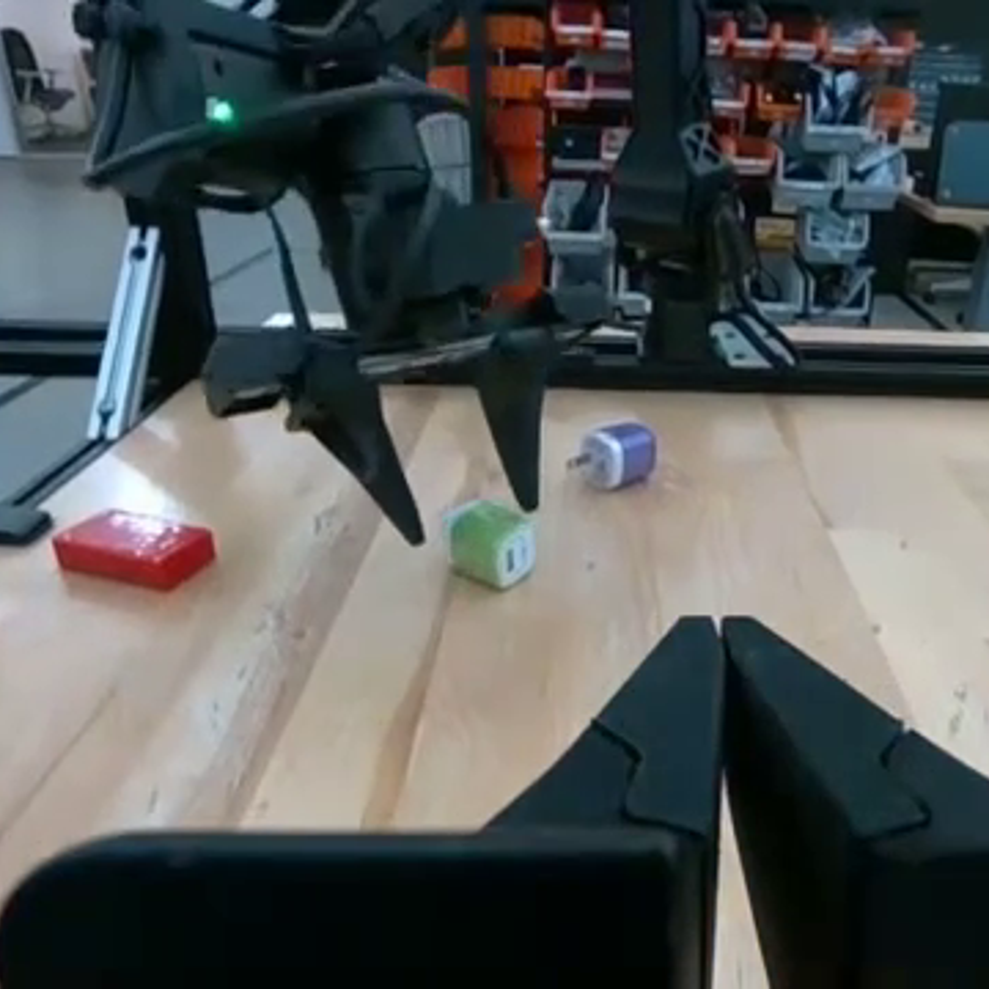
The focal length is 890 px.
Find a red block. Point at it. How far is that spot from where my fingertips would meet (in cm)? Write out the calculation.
Where the fingertips would meet: at (714, 651), depth: about 10.9 cm
Red block: at (144, 550), depth: about 40.0 cm
Ahead = object depth - fingertip depth = 40.0 - 10.9 = 29.1 cm
Right of the fingertips: about -22.9 cm
Down from the fingertips: about 0.5 cm
Distance = sqrt(ahead^2 + right^2 + down^2) = sqrt(29.1^2 + (-22.9)^2 + 0.5^2) = 37.0 cm
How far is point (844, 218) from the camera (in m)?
2.150
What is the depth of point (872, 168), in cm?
209.6
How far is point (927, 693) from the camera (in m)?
0.353
